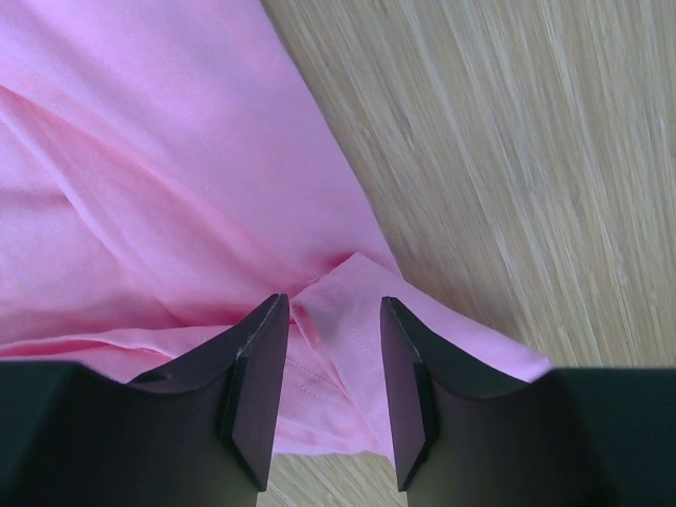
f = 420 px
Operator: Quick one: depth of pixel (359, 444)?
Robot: 19.1 centimeters
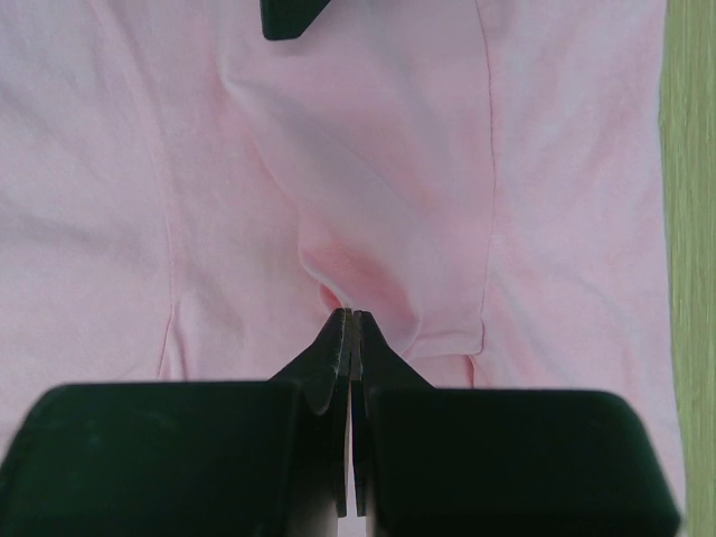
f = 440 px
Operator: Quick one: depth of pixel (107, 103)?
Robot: 19.0 centimeters
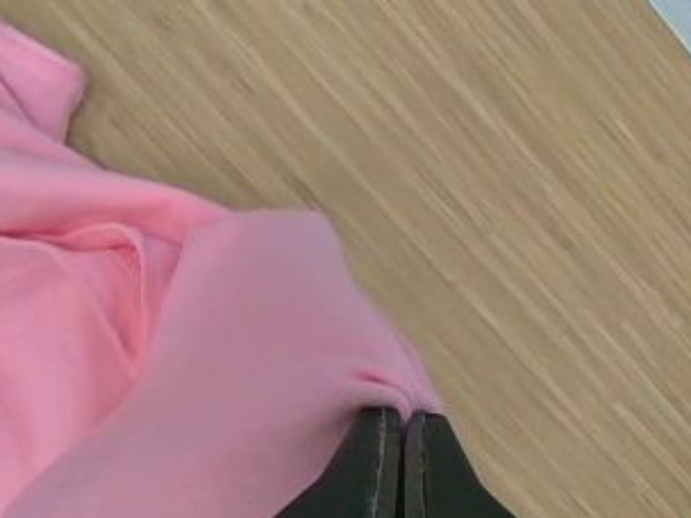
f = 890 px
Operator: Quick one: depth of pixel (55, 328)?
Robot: 28.6 centimeters
